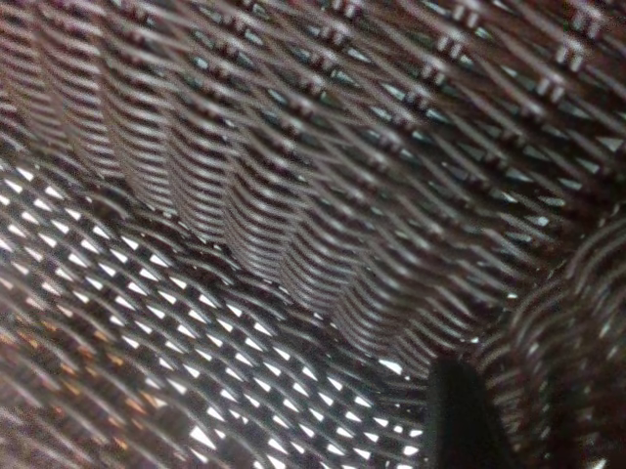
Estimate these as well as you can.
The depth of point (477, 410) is ten centimetres.
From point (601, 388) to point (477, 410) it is four centimetres.
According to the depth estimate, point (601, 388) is thirteen centimetres from the camera.
